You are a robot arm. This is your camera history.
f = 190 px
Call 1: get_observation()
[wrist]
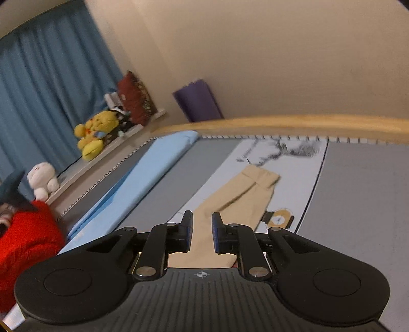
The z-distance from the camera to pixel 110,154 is 1098mm.
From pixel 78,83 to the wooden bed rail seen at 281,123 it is 1795mm.
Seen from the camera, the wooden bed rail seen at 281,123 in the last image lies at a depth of 570mm.
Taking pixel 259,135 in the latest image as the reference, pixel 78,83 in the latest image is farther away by 745mm.
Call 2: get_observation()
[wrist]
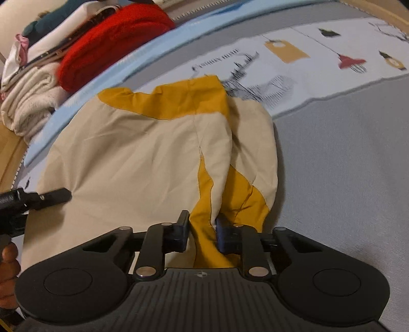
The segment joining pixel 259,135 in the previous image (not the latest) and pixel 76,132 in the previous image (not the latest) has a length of 1174mm.
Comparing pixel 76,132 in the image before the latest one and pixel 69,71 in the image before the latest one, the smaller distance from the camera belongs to pixel 76,132 in the image before the latest one.
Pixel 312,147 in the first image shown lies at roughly 473mm from the camera.
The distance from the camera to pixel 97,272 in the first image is 51mm.
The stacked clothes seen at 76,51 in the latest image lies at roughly 549mm from the camera.
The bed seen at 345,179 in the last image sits 169mm from the camera.
